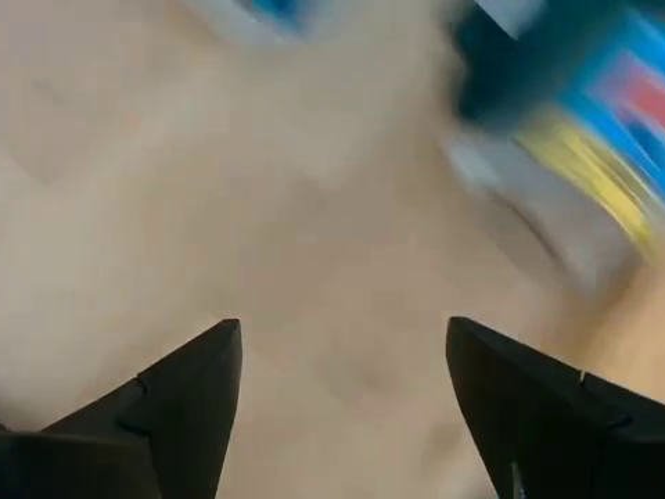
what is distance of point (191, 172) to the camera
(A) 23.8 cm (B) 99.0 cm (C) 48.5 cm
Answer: (A) 23.8 cm
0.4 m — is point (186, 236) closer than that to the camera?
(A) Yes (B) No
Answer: (A) Yes
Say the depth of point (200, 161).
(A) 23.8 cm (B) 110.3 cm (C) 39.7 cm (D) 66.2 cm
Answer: (A) 23.8 cm
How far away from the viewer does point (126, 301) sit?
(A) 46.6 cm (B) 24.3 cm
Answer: (B) 24.3 cm
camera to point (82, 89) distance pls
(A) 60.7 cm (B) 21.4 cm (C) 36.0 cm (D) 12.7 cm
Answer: (B) 21.4 cm
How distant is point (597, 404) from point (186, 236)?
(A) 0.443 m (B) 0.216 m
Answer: (B) 0.216 m
